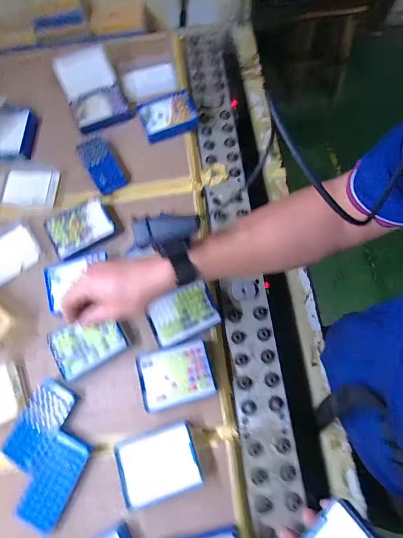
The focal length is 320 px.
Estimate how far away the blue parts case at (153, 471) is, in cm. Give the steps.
Edge pixels: (119, 479), (196, 453)
Physical span ≈ 11.2 cm
Span in the image = √((196 - 119)² + (479 - 453)²) = 81 px
Depth = focal length · physical span / span in the image = 320 · 11.2 / 81 = 44.2 cm
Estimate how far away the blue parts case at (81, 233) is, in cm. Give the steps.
Edge pixels: (51, 242), (109, 212)
Physical span ≈ 11.4 cm
Span in the image = √((109 - 51)² + (242 - 212)²) = 65 px
Depth = focal length · physical span / span in the image = 320 · 11.4 / 65 = 56.1 cm
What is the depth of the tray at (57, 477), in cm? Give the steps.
Edge pixels: (73, 436), (30, 525)
Physical span ≈ 13.6 cm
Span in the image = √((73 - 30)² + (525 - 436)²) = 99 px
Depth = focal length · physical span / span in the image = 320 · 13.6 / 99 = 44.0 cm
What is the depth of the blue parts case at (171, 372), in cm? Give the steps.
Edge pixels: (140, 386), (211, 367)
Physical span ≈ 10.9 cm
Span in the image = √((211 - 140)² + (386 - 367)²) = 73 px
Depth = focal length · physical span / span in the image = 320 · 10.9 / 73 = 47.8 cm
